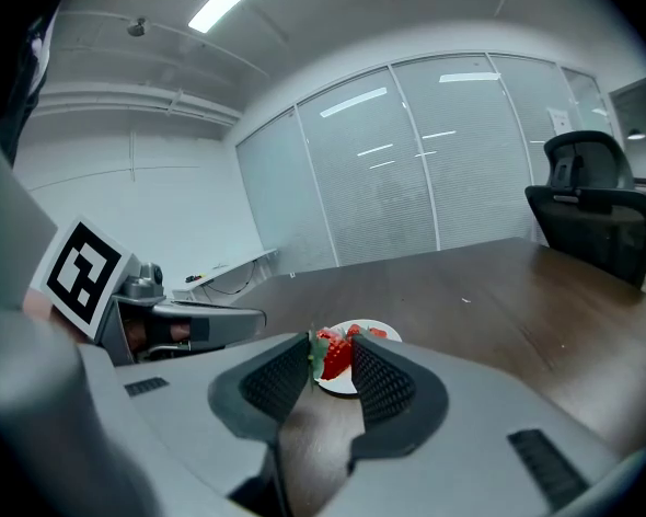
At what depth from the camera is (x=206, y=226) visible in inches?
72.00

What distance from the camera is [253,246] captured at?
2.29 meters

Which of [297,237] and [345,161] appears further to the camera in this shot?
[297,237]

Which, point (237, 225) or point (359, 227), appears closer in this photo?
point (359, 227)

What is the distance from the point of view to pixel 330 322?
357mm

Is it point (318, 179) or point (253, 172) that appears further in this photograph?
point (253, 172)

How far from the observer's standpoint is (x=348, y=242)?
1.78 metres

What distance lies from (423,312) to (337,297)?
23.4 centimetres

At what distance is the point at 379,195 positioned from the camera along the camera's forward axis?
1.48 meters

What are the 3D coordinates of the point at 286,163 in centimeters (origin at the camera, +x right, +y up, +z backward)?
(-44.3, 112.1, -178.6)

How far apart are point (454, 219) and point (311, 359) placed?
5.542 feet

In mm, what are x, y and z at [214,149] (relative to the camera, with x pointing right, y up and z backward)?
(-1619, 1592, -1934)

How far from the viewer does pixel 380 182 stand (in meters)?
1.43

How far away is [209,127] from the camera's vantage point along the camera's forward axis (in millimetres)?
1877

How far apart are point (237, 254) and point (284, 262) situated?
2.136ft

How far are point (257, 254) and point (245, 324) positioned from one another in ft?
6.55

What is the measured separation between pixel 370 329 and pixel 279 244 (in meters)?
2.08

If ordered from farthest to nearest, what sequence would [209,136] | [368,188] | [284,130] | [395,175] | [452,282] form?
[209,136] → [284,130] → [368,188] → [395,175] → [452,282]

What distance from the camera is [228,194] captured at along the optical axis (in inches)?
81.06

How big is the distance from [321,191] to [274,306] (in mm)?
1503

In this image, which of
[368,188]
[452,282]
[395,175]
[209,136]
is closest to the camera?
[452,282]

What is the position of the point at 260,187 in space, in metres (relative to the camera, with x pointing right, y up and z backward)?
(-0.849, 0.943, -2.053)

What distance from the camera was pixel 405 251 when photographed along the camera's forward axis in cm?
152.8
